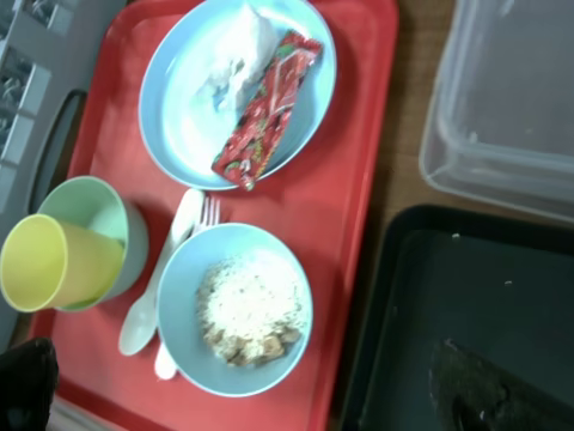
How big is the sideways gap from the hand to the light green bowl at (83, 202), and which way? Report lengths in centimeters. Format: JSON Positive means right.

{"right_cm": -16}

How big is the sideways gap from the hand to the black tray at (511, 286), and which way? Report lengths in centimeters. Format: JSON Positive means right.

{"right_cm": 17}

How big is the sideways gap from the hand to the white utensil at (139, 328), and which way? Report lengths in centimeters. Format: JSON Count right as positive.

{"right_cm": -9}

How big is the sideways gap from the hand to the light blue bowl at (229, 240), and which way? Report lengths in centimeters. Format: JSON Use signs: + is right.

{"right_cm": -1}

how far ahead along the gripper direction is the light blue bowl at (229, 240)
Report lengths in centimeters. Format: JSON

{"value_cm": 19}

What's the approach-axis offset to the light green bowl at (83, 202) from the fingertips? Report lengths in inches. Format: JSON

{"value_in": 11}

